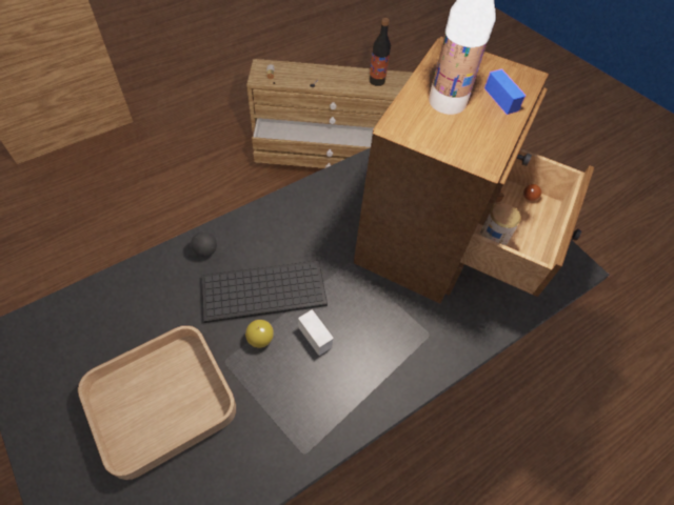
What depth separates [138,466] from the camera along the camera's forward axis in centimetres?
101.1

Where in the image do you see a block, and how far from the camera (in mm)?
(504, 92), 998 mm

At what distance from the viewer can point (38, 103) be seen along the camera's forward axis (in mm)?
2386

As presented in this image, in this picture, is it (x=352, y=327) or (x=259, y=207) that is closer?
(x=352, y=327)

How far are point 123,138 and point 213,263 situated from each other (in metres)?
1.694

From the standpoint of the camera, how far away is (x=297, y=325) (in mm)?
1244

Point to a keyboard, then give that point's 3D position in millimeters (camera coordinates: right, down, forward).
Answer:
(262, 290), at (-184, 95, 1272)

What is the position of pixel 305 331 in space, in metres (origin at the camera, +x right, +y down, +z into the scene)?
(-0.073, 0.186, 1.200)

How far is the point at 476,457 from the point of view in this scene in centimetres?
189.5

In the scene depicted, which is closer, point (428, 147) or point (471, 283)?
point (428, 147)

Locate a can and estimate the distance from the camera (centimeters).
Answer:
(501, 223), 108.2 centimeters

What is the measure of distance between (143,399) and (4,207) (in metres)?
1.789

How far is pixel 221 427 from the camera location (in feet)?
3.594

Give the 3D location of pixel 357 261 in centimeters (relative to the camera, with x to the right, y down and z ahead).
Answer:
(5.3, 2.3, 133.5)

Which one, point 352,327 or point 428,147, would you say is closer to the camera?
point 428,147

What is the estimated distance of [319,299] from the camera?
4.157 feet

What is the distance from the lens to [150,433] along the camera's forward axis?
1086 mm

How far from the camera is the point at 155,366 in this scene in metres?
1.167

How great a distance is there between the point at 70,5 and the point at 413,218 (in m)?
1.928

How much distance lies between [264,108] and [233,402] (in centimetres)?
163.0

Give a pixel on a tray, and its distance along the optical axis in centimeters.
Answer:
(155, 402), 112.3 centimeters
